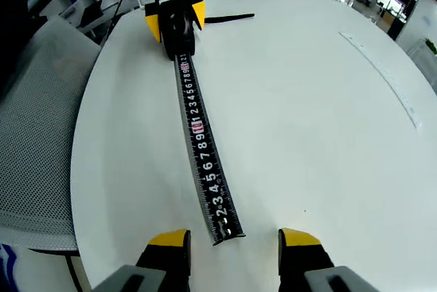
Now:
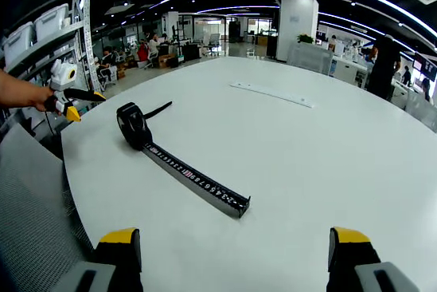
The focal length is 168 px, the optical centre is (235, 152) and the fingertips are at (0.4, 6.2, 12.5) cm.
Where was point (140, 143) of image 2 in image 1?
[174, 51]
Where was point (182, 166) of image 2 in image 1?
[200, 110]
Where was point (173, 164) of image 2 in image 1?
[190, 101]
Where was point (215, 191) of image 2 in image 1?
[207, 170]
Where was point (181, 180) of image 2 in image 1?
[184, 125]
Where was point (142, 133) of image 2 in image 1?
[180, 39]
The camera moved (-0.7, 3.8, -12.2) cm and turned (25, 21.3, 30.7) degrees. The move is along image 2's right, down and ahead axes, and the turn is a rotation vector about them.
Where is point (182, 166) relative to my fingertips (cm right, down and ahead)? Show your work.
Match in image 1: (200, 110)
Lens distortion: small
Corrected for the turn = (200, 110) rotated by (-25, -21.3, -30.7) degrees = (127, 229)
Parallax in y = 229 - 166 = 63 px
Pixels from centre = 229 - 152 = 77 px
Depth = (focal length · move down - pixels from centre · move ahead) / parallax = (168 · 3.8 - 77 · (-12.2)) / 63 = (638.4 - (-939.4)) / 63 = 1577.8 / 63 = 25.0 cm
Right of the camera ≈ -8.2 cm
Down from the camera ≈ 2.1 cm
Offset = (right, down, depth) - fingertips = (-8.2, 2.1, 25.0) - (0.4, 6.2, 12.5) = (-8.6, -4.1, 12.5) cm
Is that point where the fingertips would close? no
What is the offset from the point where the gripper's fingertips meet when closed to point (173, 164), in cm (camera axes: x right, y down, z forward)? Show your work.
Match in image 1: (190, 101)
Lens distortion: small
Corrected for the turn = (190, 101) rotated by (-25, -21.3, -30.7) degrees = (110, 226)
Parallax in x = 110 - 173 = -63 px
Pixels from centre = 110 - 235 = -125 px
Depth = (focal length · move right - pixels from centre · move ahead) / parallax = (168 · (-0.7) - (-125) · (-12.2)) / (-63) = (-117.6 - 1525) / (-63) = -1642.6 / (-63) = 26.1 cm
Right of the camera ≈ -10.2 cm
Down from the camera ≈ 2.0 cm
Offset = (right, down, depth) - fingertips = (-10.2, 2.0, 26.1) - (0.4, 6.2, 12.5) = (-10.6, -4.2, 13.6) cm
Is that point where the fingertips would close? no
